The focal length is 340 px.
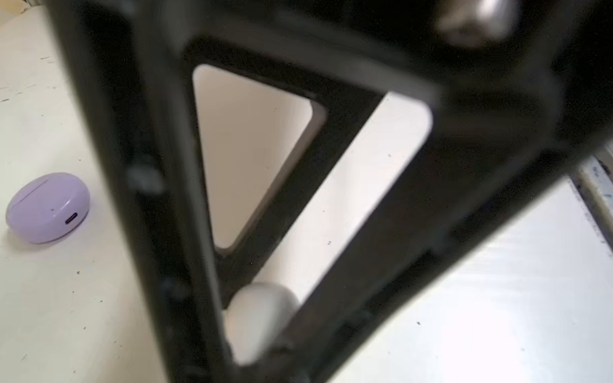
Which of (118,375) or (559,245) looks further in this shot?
(559,245)

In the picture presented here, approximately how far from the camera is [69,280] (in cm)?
17.4

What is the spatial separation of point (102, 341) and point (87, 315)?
19mm

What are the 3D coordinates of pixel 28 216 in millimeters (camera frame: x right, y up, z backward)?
(-170, -14, -186)

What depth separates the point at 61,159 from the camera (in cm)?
25.3

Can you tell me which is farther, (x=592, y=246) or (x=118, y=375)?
(x=592, y=246)

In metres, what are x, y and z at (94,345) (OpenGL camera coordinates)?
(-0.102, -0.070, -0.149)

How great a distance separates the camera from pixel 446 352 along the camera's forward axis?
0.143m

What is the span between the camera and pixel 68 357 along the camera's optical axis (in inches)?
5.70

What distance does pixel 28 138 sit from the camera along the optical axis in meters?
0.279

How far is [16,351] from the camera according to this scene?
0.484 ft

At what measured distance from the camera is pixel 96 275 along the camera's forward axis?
176 mm

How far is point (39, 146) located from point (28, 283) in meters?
0.147

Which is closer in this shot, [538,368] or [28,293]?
[538,368]

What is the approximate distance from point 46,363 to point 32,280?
0.056m

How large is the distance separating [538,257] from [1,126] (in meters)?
0.434

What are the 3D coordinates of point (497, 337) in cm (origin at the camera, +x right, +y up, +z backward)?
(7.6, -5.6, -14.7)

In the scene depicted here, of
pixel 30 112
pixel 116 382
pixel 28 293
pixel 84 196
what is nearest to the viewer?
pixel 116 382

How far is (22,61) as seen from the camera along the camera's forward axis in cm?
40.5

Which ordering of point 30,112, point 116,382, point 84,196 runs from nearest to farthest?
1. point 116,382
2. point 84,196
3. point 30,112

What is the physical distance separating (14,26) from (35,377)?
61.8 centimetres

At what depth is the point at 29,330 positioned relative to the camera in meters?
0.155

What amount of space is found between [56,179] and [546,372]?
27.3cm
